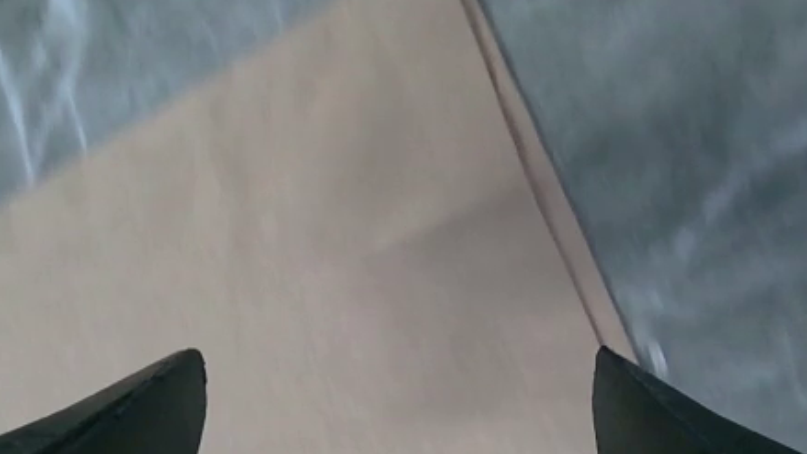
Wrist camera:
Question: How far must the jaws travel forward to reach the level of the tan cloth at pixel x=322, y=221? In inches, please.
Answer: 2.3

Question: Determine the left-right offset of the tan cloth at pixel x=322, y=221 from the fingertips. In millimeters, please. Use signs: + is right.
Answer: -22

